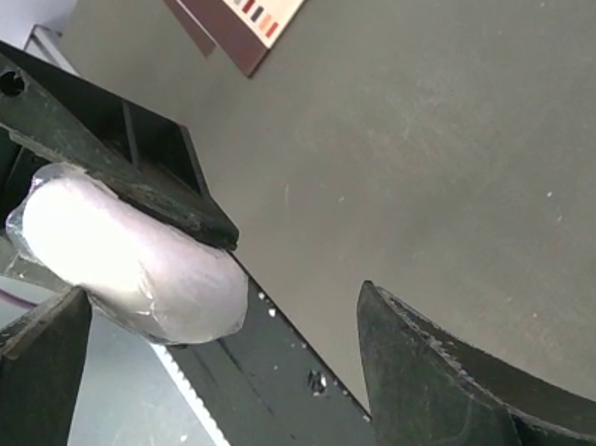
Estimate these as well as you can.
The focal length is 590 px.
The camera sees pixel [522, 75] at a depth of 0.38 m.
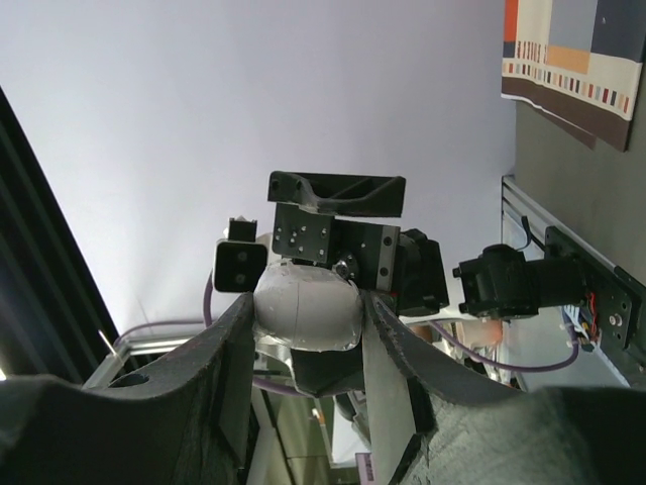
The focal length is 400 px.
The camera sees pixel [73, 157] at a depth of 0.79 m.
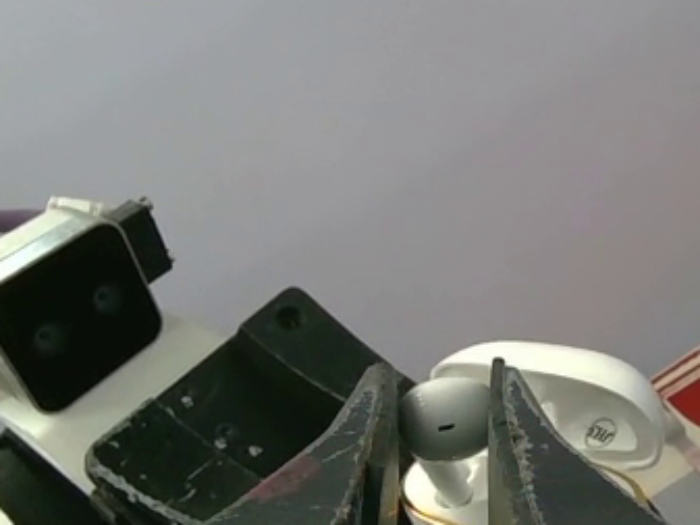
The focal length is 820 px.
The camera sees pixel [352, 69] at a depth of 0.67 m.
